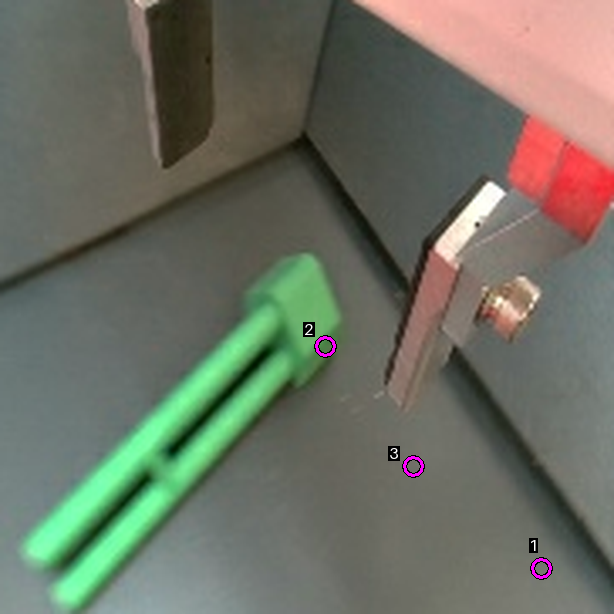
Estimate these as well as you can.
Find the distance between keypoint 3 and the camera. I'd estimate 24.5 centimeters.
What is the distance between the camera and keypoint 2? About 25.1 centimeters.
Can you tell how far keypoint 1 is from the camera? Approximately 23.1 centimeters.
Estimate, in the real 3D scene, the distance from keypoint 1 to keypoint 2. 11.6 centimeters
